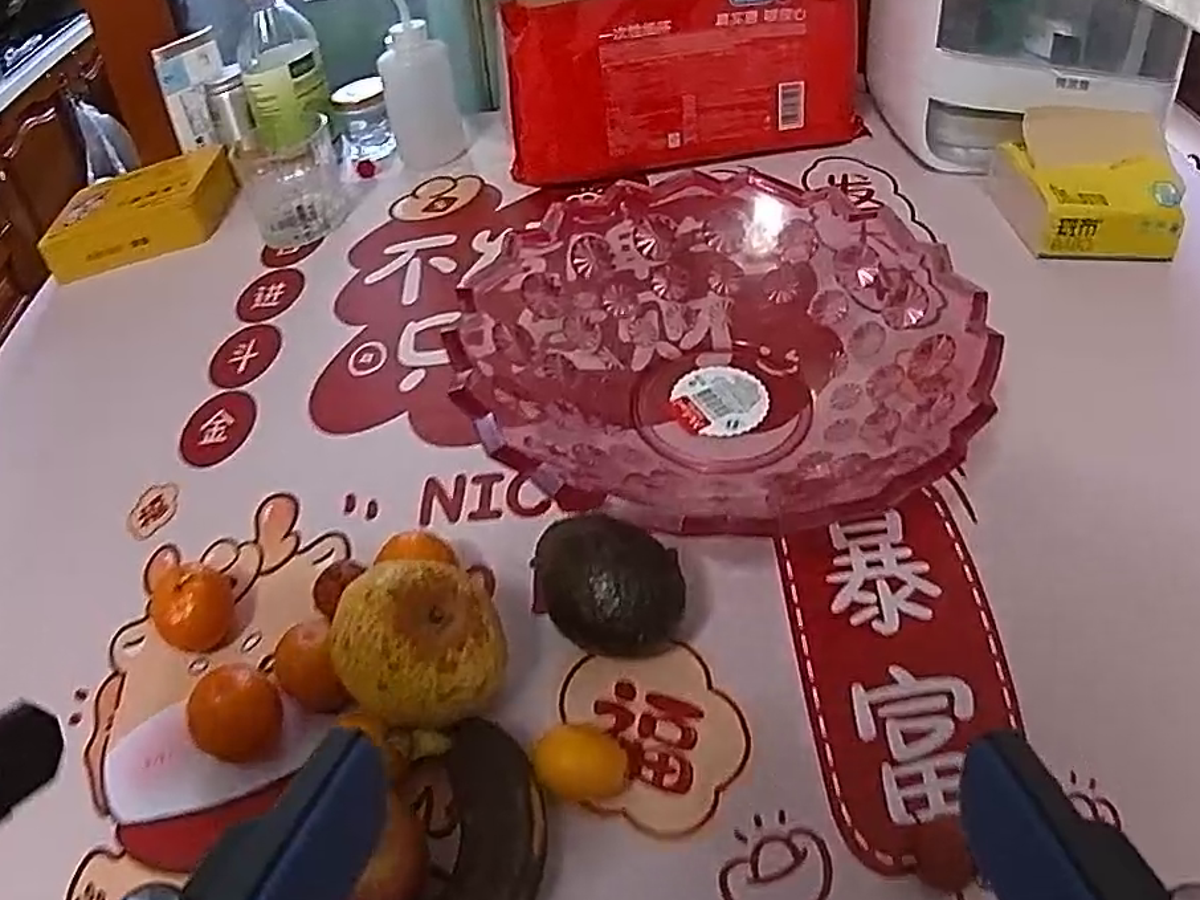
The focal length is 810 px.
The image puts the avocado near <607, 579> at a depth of thirty-two centimetres.
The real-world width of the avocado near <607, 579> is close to six centimetres.
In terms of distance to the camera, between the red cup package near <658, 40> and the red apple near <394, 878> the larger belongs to the red cup package.
